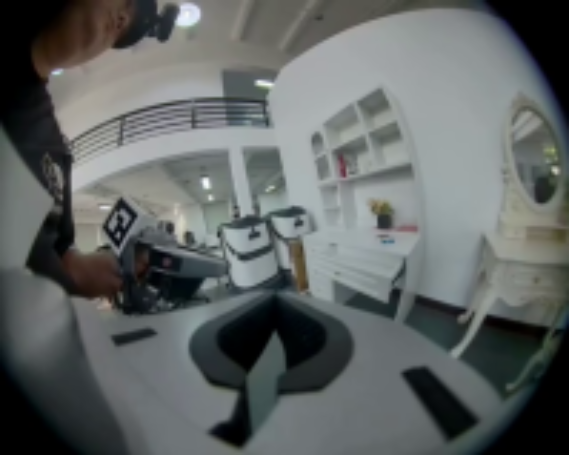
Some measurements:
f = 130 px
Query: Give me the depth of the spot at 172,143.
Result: about 1.68 metres
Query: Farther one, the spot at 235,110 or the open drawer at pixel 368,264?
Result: the spot at 235,110
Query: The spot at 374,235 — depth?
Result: about 0.93 metres
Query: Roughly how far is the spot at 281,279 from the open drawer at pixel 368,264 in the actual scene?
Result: about 1.31 metres
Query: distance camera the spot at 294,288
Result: about 1.76 metres
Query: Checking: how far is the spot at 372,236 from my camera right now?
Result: about 0.93 metres
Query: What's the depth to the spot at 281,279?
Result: about 1.85 metres
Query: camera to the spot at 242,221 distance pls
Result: about 1.54 metres
